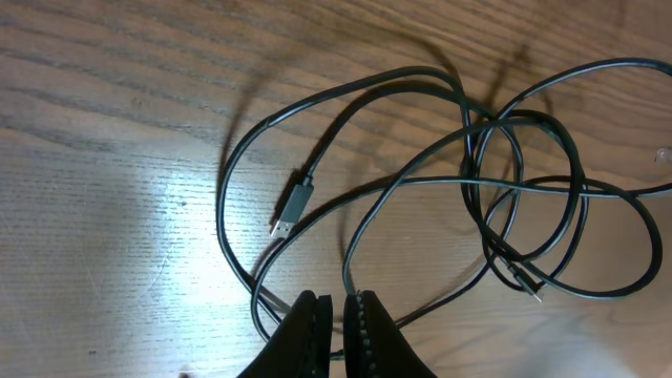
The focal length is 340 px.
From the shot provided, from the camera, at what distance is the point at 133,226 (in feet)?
0.626

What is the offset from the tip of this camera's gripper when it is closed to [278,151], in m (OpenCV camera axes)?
(-0.034, -0.056, 0.104)

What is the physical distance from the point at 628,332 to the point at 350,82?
0.650 metres

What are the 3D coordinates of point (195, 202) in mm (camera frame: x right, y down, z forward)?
(-82, 7, 197)

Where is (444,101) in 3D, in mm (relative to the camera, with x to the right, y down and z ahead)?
(69, -57, 222)

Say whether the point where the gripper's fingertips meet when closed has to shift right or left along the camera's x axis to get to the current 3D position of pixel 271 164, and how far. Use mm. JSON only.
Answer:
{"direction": "left", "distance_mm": 39}

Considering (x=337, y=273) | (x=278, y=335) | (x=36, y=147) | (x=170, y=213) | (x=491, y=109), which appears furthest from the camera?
(x=337, y=273)

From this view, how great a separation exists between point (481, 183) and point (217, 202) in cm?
18.5

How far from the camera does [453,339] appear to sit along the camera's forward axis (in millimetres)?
368

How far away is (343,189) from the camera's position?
0.227 m

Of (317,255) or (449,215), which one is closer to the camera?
(317,255)

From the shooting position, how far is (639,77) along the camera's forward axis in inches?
10.78

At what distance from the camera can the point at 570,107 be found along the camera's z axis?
0.863 ft

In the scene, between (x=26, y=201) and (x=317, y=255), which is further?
(x=317, y=255)

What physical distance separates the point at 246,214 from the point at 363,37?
12.4cm

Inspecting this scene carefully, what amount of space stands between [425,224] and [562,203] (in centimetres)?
15.1

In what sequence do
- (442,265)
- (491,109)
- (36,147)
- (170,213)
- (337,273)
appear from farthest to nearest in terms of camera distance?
(442,265) > (337,273) > (491,109) > (170,213) > (36,147)

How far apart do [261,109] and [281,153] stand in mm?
28

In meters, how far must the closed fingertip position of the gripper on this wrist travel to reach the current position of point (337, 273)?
0.170

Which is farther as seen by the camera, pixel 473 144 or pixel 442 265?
pixel 442 265

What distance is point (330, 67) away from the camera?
7.34 inches

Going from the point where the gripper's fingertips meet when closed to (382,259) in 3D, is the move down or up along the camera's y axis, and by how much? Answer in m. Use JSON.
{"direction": "down", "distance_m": 0.022}

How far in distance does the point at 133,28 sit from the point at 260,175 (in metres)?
0.094

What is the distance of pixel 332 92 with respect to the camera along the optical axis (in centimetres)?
19.2

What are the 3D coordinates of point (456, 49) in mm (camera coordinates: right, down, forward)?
(72, -85, 207)

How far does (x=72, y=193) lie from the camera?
0.564 feet

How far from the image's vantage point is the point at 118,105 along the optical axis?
0.161 m
